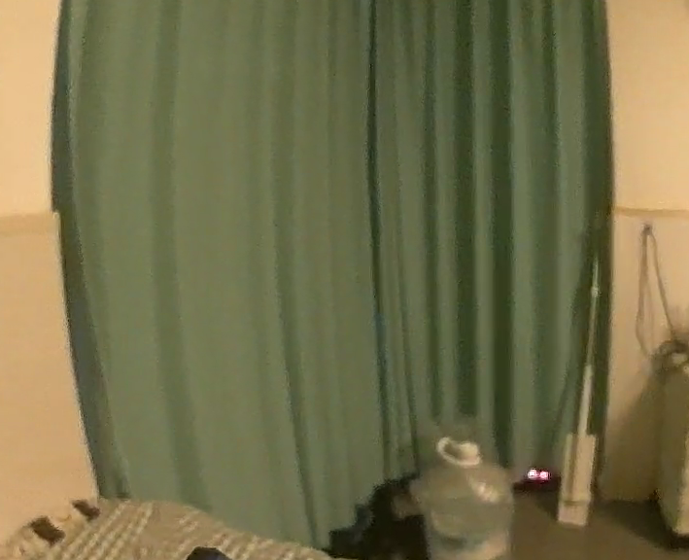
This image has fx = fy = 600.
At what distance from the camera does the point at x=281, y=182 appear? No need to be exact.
The point at x=281, y=182 lies at roughly 170 cm from the camera.
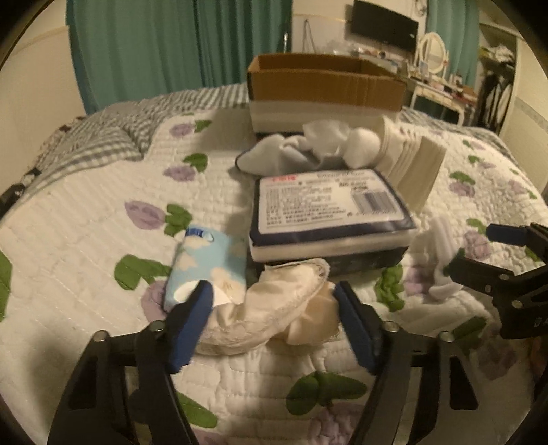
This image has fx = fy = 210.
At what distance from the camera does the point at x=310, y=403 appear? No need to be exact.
The point at x=310, y=403 lies at roughly 9 cm from the camera.
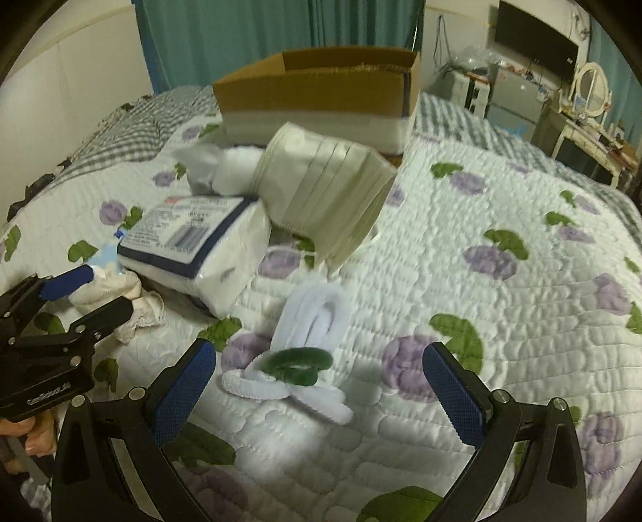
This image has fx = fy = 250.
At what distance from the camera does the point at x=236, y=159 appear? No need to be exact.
The point at x=236, y=159 lies at roughly 15 cm from the camera.
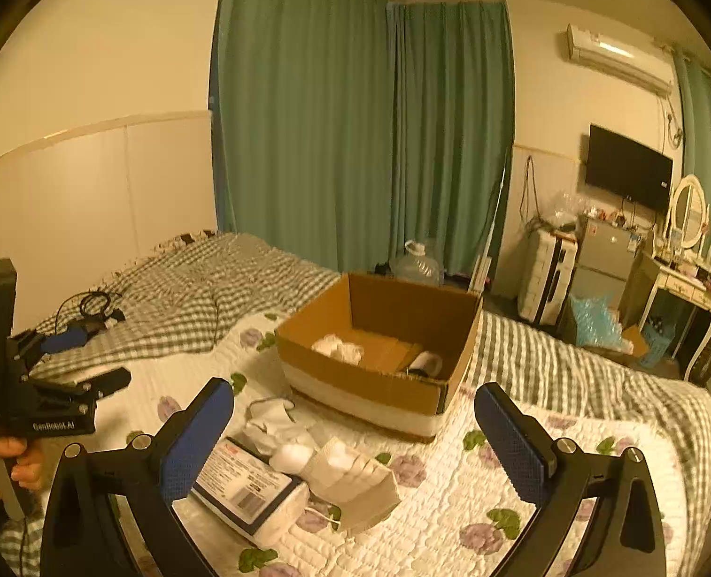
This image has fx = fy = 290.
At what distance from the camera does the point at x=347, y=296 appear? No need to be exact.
The point at x=347, y=296 lies at roughly 48 cm from the camera.
